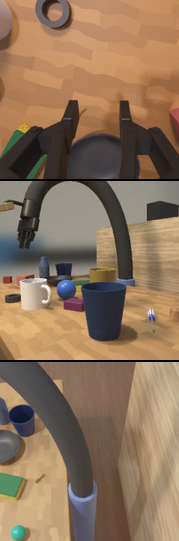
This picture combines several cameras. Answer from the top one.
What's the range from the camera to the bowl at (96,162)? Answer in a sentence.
That's 35.6 cm.
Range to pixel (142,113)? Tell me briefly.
32.5 cm, roughly.
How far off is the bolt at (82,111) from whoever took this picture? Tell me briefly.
33.1 cm.
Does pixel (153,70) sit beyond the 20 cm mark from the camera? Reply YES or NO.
YES
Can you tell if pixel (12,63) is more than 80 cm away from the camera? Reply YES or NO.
NO
